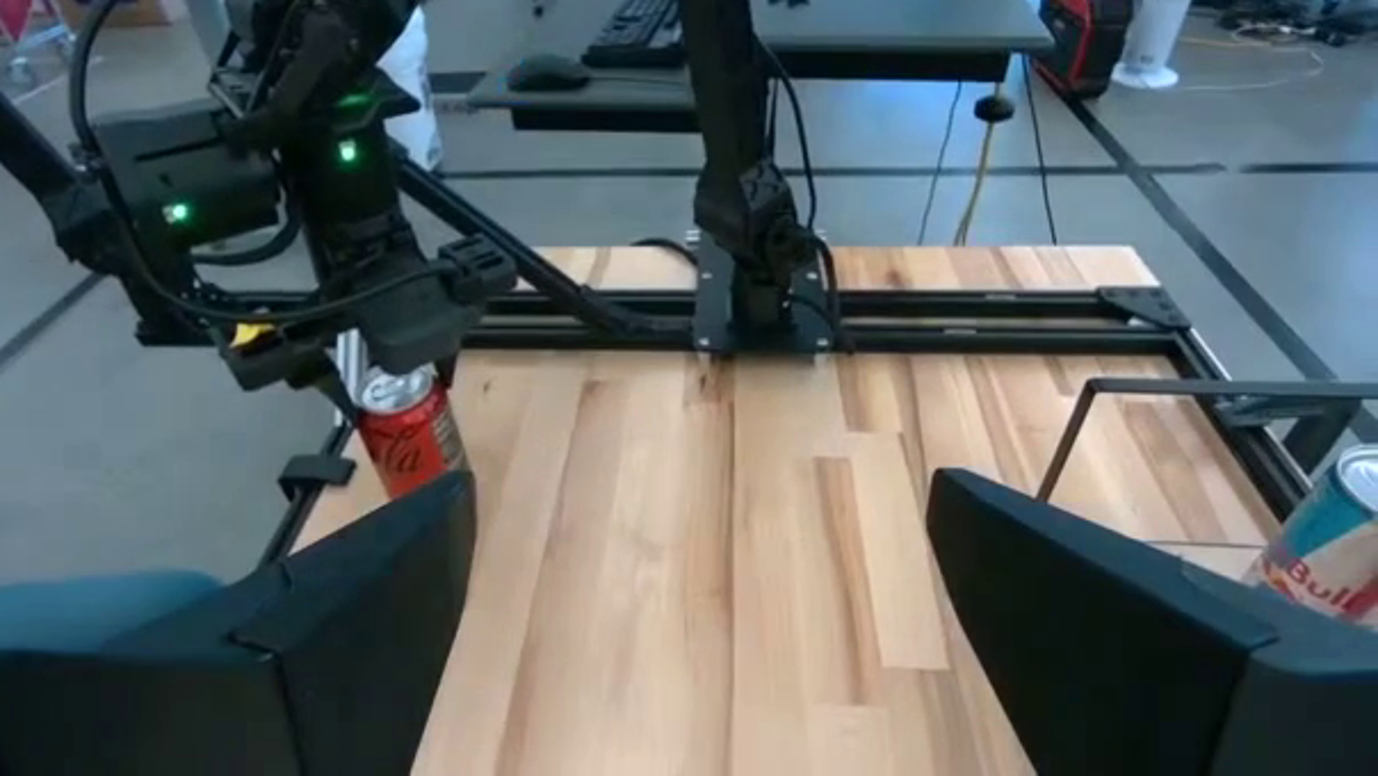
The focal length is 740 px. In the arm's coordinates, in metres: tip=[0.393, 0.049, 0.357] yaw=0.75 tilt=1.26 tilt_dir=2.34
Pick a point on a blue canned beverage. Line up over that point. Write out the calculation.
Blue canned beverage: at (1315, 567)
Spot straight below the gripper: below the picture
Error right in the picture ≈ 0.299 m
Error up in the picture ≈ 0.140 m
Picture right, in the arm's axes = (cos(yaw), sin(yaw)) = (cos(0.75), sin(0.75)) = (0.732, 0.682)
Picture up, in the arm's axes = (-sin(yaw), cos(yaw)) = (-0.682, 0.732)
Move = error right × picture right + error up × picture up = 0.299 × (0.732, 0.682) + 0.140 × (-0.682, 0.732) = (0.123, 0.306) m
Goal = tip + move = (0.393, 0.049) + (0.123, 0.306) = (0.516, 0.355) m
Length of the move = √(0.123² + 0.306²) = 0.330 m
Lined up before the move (within 0.02 m)? 0.330 ≥ 0.02, so no
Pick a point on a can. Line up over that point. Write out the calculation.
Can: at (407, 421)
Spot straight below the gripper: below the picture
Error right in the picture ≈ -0.184 m
Error up in the picture ≈ 0.296 m
Picture right, in the arm's axes = (cos(yaw), sin(yaw)) = (cos(0.75), sin(0.75)) = (0.732, 0.682)
Picture up, in the arm's axes = (-sin(yaw), cos(yaw)) = (-0.682, 0.732)
Move = error right × picture right + error up × picture up = -0.184 × (0.732, 0.682) + 0.296 × (-0.682, 0.732) = (-0.337, 0.091) m
Goal = tip + move = (0.393, 0.049) + (-0.337, 0.091) = (0.056, 0.140) m
Length of the move = √((-0.337)² + 0.091²) = 0.349 m
Lined up before the move (within 0.02 m)? 0.349 ≥ 0.02, so no
